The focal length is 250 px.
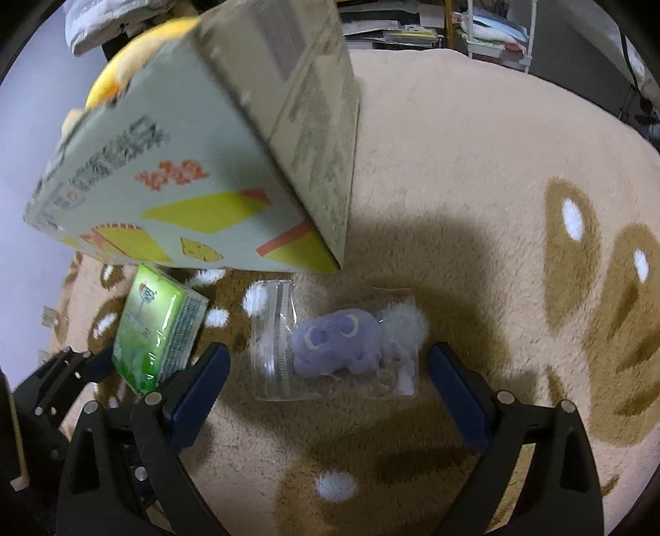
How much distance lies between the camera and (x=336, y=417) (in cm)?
10.3

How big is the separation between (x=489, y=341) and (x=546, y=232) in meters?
0.07

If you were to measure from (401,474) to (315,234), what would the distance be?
0.11 metres

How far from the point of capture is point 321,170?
0.271 feet

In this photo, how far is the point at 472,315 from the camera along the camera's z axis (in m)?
0.10

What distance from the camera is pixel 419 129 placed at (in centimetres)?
14.3

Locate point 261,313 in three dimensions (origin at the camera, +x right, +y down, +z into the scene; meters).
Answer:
(-0.034, 0.020, 0.125)

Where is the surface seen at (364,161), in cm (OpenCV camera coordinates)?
(2.1, -6.9, 14.4)

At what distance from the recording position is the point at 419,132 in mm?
142

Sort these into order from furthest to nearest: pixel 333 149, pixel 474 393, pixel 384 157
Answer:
pixel 384 157
pixel 333 149
pixel 474 393

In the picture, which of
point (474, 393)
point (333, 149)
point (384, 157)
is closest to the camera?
point (474, 393)

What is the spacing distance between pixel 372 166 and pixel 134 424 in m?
0.17

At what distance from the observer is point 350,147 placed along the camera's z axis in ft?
0.42

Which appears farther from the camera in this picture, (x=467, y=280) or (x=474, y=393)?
(x=467, y=280)

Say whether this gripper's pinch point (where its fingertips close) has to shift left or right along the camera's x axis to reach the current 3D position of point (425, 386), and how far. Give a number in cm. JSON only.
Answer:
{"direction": "right", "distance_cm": 4.1}

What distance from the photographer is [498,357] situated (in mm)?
92

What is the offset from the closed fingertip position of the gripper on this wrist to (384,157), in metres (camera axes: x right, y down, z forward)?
(0.032, -0.107, 0.012)

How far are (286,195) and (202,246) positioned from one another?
0.199 ft

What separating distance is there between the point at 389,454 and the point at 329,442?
2.8 centimetres

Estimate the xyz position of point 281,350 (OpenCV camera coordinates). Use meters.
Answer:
(-0.023, 0.037, 0.117)

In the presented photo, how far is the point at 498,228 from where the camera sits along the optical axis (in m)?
0.11

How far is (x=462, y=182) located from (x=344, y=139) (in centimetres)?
6.9

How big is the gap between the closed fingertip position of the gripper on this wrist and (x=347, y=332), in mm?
29

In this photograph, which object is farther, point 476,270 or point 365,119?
point 365,119

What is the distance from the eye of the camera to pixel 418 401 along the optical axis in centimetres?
9.6

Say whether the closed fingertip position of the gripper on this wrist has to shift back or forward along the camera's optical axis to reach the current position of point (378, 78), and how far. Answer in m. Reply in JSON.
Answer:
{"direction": "forward", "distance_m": 0.047}

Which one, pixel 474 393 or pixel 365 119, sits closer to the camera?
pixel 474 393
